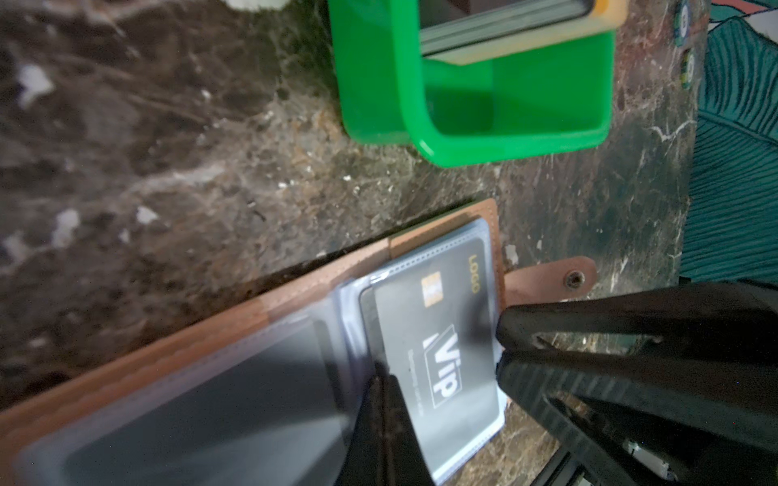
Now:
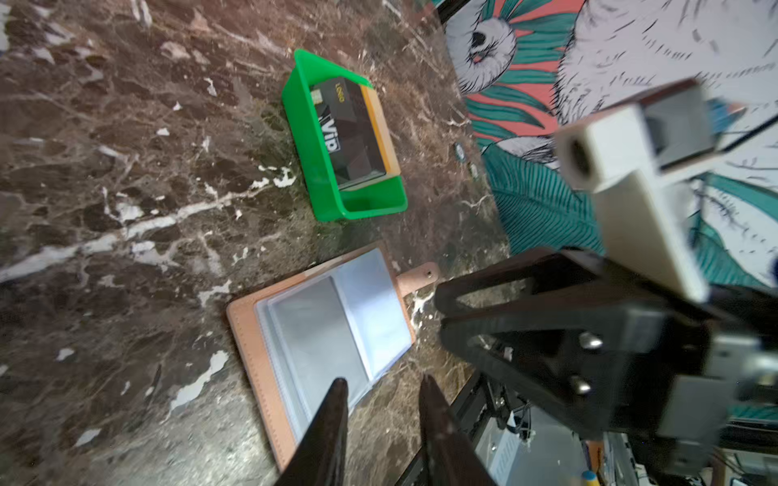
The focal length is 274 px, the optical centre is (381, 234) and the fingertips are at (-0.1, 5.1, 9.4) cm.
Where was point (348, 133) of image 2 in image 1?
out of view
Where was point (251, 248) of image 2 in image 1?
[95, 213]
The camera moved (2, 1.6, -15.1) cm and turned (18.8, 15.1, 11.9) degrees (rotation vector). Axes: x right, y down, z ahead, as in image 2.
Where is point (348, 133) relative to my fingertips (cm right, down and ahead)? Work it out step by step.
In image 1: out of view, so can't triangulate
Depth: about 23.3 cm
Right of the camera: about -2.8 cm
Down from the camera: about -8.0 cm
Offset = (right, down, depth) - fingertips = (-2.8, -8.0, 23.3) - (-0.1, 5.1, 9.4) = (-2.7, -13.1, 13.9) cm
Between the fingers? no
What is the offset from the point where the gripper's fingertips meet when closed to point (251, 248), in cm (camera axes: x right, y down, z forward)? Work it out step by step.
In image 1: (95, 213)
Lens distortion: small
Without the rotation = (95, 213) rotated by (-18.8, -15.1, -11.9) degrees = (-148, 422)
Disparity in x = -148 - 251 = -399 px
Pixels from centre = -148 - 381 = -529 px
Depth = (focal length * move right - pixels from centre * move ahead) / disparity = (274 * 2 - (-529) * (-15.1)) / (-399) = (548 - 7987.9) / (-399) = -7439.9 / (-399) = 18.6 cm
Right of the camera = (x - centre x) * depth / focal length = (251 - 381) * 18.6 / 274 = -8.8 cm
Down from the camera = (y - centre y) * depth / focal length = (248 - 234) * 18.6 / 274 = 1.0 cm
Offset = (right, down, depth) - fingertips = (-8.8, 1.0, 18.6) - (-0.1, 5.1, 9.4) = (-8.7, -4.1, 9.2) cm
Between the fingers? no
